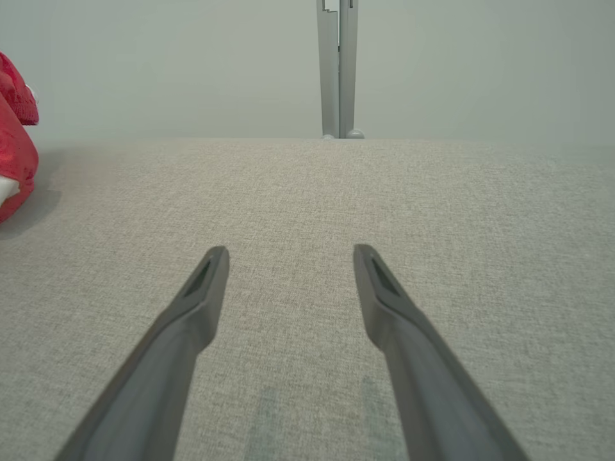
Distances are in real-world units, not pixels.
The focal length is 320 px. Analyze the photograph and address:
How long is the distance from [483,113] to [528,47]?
11.6 cm

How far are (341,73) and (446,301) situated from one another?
0.529m

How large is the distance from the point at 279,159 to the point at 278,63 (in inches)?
14.30

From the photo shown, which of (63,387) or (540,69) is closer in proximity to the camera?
(63,387)

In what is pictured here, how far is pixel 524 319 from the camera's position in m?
0.162

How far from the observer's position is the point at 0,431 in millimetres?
130

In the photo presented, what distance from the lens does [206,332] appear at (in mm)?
80

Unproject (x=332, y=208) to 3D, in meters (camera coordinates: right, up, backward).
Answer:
(0.019, 0.016, -0.238)

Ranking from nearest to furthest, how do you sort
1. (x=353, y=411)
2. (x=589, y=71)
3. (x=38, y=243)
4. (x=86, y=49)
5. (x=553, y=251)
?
(x=353, y=411) < (x=553, y=251) < (x=38, y=243) < (x=589, y=71) < (x=86, y=49)

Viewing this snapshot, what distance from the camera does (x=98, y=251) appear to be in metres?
0.214

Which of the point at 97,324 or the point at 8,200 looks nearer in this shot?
the point at 97,324

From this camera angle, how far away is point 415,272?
0.612ft

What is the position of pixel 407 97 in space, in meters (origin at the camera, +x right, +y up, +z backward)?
(0.183, 0.247, -0.597)

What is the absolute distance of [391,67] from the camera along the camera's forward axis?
22.42 inches

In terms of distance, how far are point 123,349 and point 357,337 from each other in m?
0.120

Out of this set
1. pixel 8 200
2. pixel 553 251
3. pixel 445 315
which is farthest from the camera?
pixel 8 200

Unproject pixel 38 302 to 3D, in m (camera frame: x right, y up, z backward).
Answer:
(-0.169, -0.046, -0.182)

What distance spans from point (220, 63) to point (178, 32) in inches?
3.73

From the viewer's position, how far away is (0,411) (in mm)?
136

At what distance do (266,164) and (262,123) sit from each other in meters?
0.395

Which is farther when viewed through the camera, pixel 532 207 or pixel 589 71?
pixel 589 71

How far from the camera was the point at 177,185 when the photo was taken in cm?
28.0

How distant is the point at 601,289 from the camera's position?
17.5 cm
